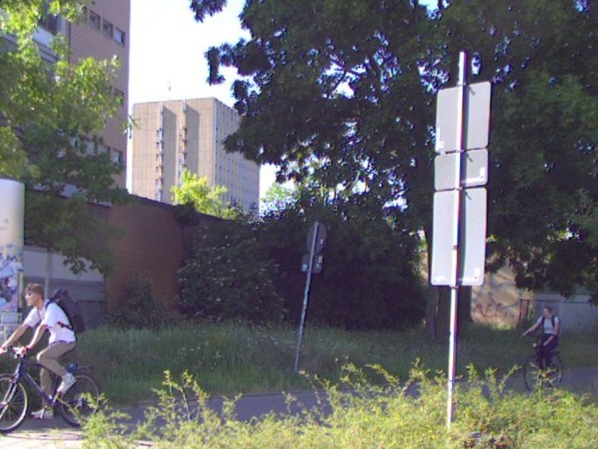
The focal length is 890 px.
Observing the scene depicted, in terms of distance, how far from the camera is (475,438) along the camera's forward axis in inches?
351

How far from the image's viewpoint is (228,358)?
1633cm

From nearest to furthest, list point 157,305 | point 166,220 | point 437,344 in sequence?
point 437,344, point 157,305, point 166,220

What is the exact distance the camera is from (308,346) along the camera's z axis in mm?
18707

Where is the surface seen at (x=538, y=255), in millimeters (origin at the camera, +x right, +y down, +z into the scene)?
(9671, 1304, 38098)

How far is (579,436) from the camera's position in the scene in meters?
9.78

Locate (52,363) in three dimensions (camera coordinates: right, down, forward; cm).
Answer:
(-292, 157, 1015)

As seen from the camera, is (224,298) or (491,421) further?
(224,298)

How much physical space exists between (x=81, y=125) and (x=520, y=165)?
56.7 ft

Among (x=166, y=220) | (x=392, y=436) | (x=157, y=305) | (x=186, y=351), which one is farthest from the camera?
(x=166, y=220)

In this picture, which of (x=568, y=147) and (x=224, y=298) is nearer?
(x=568, y=147)

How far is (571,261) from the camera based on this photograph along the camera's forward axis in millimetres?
29601

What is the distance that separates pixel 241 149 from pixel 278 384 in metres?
18.4

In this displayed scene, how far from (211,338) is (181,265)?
15.2 metres

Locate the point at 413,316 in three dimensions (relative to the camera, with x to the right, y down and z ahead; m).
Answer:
(4.59, 3.64, 36.96)

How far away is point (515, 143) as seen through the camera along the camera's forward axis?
21.6 metres

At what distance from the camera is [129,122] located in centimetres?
605

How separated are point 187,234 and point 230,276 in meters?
2.51

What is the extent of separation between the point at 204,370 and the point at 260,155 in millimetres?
23774

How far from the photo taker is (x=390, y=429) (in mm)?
8315

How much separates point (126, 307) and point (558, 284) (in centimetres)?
1739

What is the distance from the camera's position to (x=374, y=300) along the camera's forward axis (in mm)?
35937

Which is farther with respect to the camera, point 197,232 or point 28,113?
point 197,232
